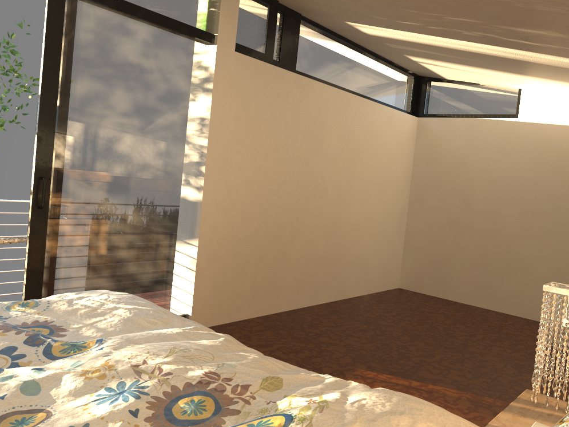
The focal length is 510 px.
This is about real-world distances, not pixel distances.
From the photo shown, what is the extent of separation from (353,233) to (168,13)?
8.80 ft

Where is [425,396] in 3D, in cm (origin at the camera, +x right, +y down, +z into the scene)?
(78, 102, 279)

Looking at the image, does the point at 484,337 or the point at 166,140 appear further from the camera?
the point at 484,337

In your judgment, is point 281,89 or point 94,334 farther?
point 281,89

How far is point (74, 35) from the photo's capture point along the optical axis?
2.80 metres

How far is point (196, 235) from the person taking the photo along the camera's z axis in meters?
3.57

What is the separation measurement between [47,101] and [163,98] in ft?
2.34

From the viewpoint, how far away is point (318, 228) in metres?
4.54

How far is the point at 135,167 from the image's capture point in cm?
316

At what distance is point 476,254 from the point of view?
5204 mm

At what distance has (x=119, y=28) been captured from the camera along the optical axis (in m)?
2.98

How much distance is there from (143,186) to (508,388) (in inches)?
101

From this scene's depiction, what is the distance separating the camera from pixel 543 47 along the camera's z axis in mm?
3285

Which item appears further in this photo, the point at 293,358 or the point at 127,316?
the point at 293,358

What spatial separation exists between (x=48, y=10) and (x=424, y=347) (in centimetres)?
318

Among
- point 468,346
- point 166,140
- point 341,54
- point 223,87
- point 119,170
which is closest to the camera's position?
point 119,170

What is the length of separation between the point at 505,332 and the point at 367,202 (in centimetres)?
177

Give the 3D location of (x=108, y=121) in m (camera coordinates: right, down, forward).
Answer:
(-1.01, -0.53, 3.00)

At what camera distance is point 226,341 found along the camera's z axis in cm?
160

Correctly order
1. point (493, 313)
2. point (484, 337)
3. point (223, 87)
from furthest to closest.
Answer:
point (493, 313), point (484, 337), point (223, 87)

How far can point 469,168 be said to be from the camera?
5261mm

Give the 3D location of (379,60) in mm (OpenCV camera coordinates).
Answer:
(977, -1567, 5115)

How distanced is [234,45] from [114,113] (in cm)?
103
